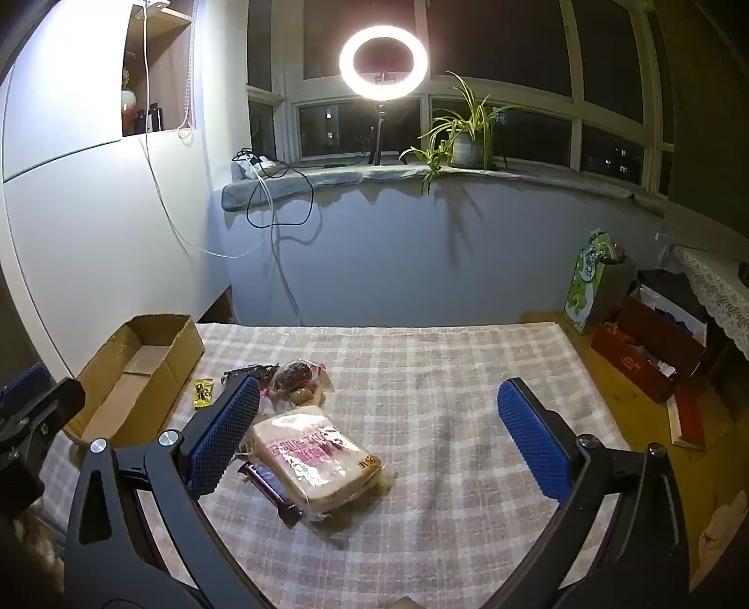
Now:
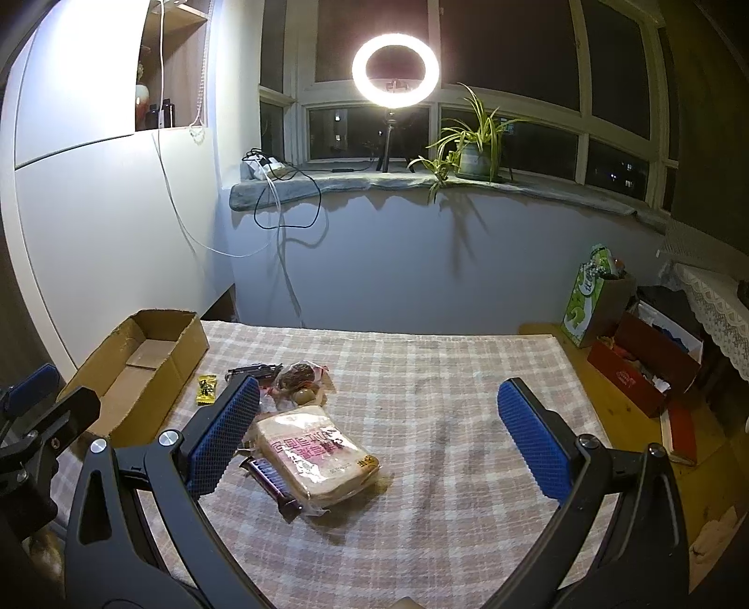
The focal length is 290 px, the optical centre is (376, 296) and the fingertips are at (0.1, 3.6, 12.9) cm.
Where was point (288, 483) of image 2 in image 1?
[287, 488]
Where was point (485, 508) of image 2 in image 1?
[494, 506]
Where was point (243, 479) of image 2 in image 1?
[242, 484]
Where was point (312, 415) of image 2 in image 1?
[310, 416]
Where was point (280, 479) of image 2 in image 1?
[278, 484]
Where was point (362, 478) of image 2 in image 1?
[364, 479]
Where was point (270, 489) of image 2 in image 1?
[270, 494]
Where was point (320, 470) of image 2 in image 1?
[319, 473]
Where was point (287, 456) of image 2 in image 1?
[285, 460]
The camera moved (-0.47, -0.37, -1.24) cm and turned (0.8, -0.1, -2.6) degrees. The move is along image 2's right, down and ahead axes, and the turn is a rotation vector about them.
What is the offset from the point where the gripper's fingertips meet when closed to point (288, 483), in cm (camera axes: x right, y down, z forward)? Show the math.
In image 1: (287, 488)
Lens distortion: too large to triangulate
Depth ≈ 20.9 cm
Right of the camera ≈ -7.8 cm
Down from the camera ≈ 16.7 cm
Offset = (right, down, depth) − fingertips = (-7.8, 16.7, 20.9) − (0.1, 3.6, 12.9) = (-7.9, 13.1, 8.0) cm
If I closed now, would that point be between the fingertips? no
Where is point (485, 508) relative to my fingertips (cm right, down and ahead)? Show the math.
In image 1: (494, 506)
Lens distortion: too large to triangulate
Depth ≈ 20.3 cm
Right of the camera ≈ 10.2 cm
Down from the camera ≈ 20.0 cm
Offset = (right, down, depth) − fingertips = (10.2, 20.0, 20.3) − (0.1, 3.6, 12.9) = (10.1, 16.4, 7.4) cm
If I closed now, would that point be between the fingertips? no
